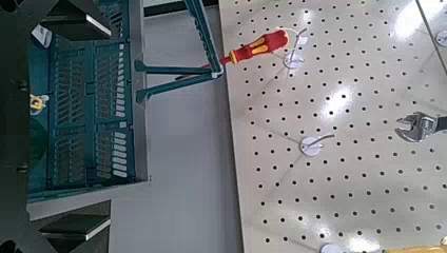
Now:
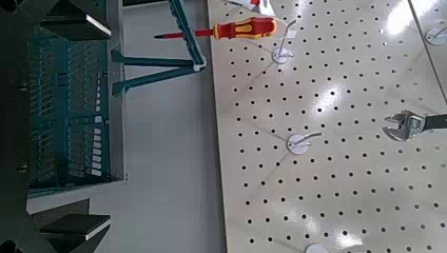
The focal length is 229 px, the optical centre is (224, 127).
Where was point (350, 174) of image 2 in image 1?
[363, 175]
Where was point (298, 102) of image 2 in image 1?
[310, 106]
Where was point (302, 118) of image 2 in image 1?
[314, 121]
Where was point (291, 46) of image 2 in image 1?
[302, 52]
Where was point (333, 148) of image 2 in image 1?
[346, 149]
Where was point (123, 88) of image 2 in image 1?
[146, 95]
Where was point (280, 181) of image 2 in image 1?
[294, 182]
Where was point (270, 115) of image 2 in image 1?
[283, 118]
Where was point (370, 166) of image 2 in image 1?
[383, 166]
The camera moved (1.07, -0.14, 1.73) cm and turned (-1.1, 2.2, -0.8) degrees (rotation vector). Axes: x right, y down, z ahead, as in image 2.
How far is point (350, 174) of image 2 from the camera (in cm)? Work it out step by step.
In image 1: (363, 175)
Lens distortion: small
Without the rotation = (363, 175) rotated by (1.1, -2.2, 0.8) degrees = (350, 171)
Shift in y = 171 - 174 = -3 px, too small to triangulate
Depth by eye ≈ 37.7 cm
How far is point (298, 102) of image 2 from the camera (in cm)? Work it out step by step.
In image 1: (310, 106)
Lens distortion: small
Without the rotation = (310, 106) rotated by (1.1, -2.2, 0.8) degrees = (301, 103)
Shift in x = 301 - 298 = 3 px, too small to triangulate
Depth by eye ≈ 41.3 cm
